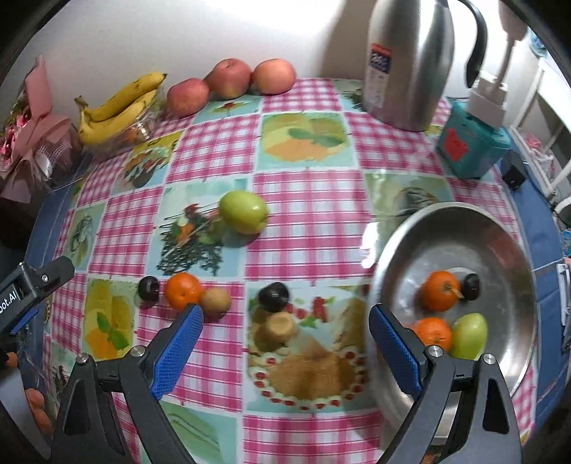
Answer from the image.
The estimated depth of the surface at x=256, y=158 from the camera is 9.6 in.
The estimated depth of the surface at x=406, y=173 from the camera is 8.6 in.
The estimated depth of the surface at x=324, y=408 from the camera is 5.6 in.
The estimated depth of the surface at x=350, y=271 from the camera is 7.3 in.
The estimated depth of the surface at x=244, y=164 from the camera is 9.5 in.
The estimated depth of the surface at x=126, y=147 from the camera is 11.8 in.
